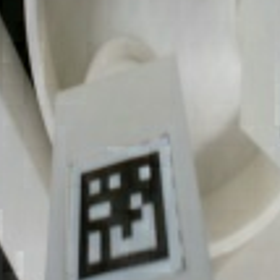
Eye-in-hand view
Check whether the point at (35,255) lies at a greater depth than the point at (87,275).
Yes

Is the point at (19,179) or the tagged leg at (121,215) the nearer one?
tagged leg at (121,215)

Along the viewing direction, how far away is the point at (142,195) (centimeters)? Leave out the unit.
10

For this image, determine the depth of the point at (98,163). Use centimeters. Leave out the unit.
11

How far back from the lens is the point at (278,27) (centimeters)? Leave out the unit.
12

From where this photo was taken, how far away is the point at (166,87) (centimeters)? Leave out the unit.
12

